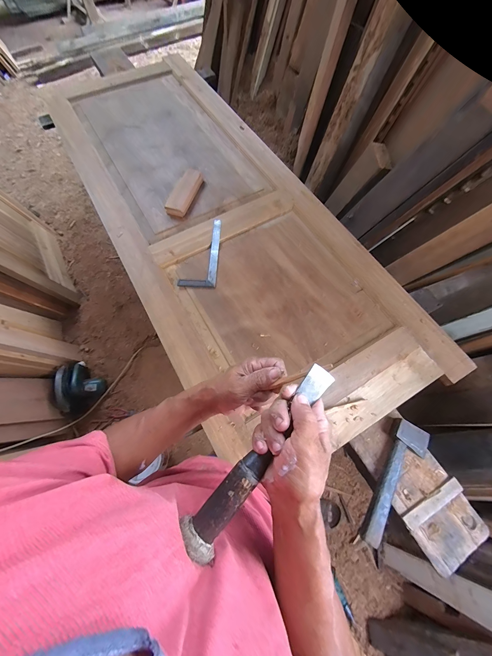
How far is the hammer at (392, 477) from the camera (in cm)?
69.7
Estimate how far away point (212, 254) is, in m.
0.947
